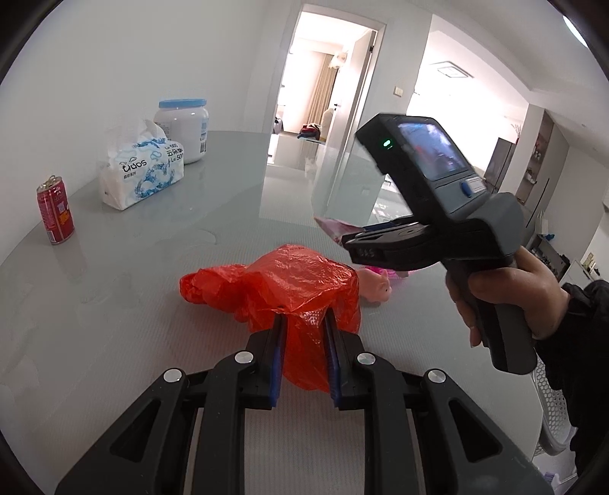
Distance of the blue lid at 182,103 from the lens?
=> 39.3 centimeters
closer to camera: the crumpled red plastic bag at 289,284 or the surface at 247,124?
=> the crumpled red plastic bag at 289,284
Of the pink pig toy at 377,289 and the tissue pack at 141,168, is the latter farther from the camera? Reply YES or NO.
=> YES
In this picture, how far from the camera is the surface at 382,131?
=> 12.6 centimeters
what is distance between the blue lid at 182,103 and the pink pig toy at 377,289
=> 54.0 centimeters
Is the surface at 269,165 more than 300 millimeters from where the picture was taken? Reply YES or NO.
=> YES
